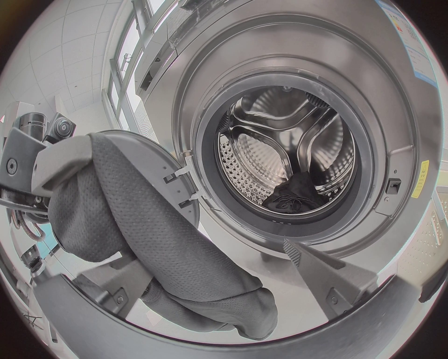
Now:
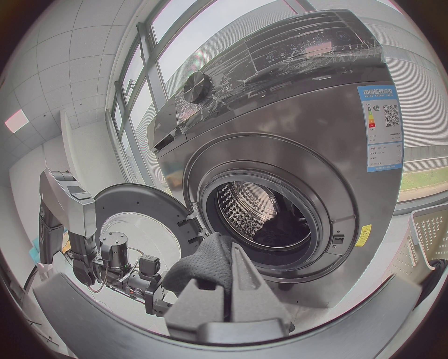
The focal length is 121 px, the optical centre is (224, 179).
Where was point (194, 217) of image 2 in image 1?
[187, 172]
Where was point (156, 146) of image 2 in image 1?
[142, 85]
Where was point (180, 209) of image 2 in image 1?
[168, 160]
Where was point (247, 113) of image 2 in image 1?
out of view
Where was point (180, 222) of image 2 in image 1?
[168, 177]
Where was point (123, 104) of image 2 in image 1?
[119, 80]
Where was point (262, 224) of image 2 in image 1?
[271, 192]
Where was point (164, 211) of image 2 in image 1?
[147, 162]
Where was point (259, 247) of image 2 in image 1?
[271, 214]
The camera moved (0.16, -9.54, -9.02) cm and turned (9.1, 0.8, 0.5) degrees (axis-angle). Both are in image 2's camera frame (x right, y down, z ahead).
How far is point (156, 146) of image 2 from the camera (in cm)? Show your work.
In image 1: (142, 85)
Lens distortion: too large to triangulate
Estimated depth ≈ 35.3 cm
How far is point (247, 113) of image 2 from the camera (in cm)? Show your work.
In image 1: out of view, so can't triangulate
Estimated depth ≈ 16.6 cm
